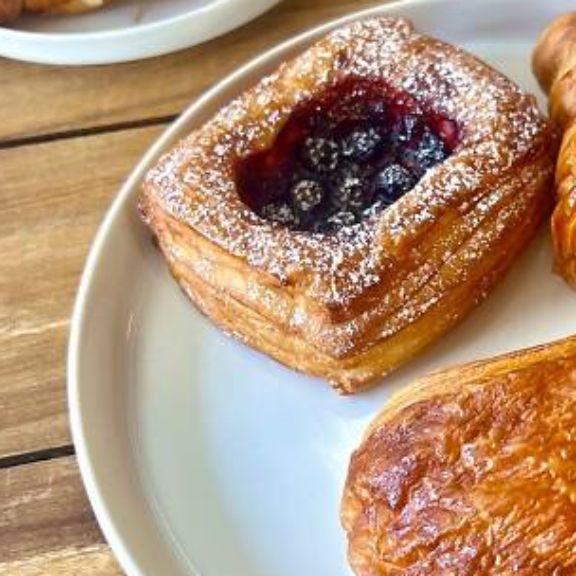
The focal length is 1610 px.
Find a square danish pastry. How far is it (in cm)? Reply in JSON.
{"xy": [355, 201], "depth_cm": 42.4}
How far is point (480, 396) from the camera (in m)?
0.362
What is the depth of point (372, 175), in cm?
42.9
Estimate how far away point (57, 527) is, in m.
0.393
